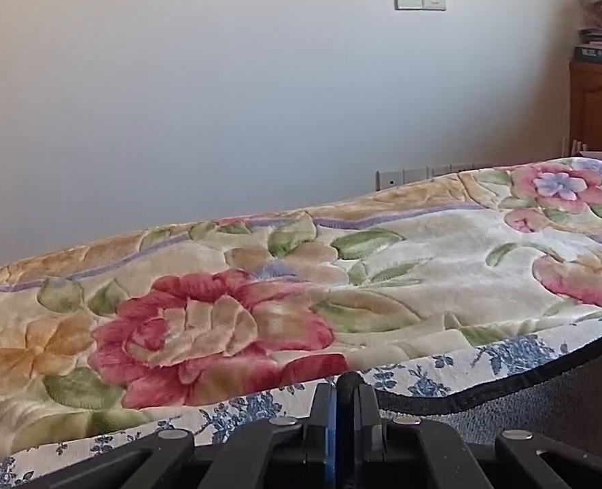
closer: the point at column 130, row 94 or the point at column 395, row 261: point at column 395, row 261
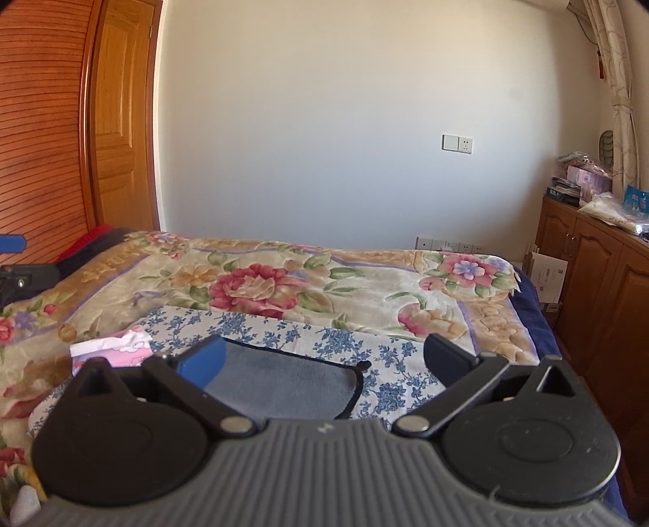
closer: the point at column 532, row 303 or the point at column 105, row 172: point at column 532, row 303
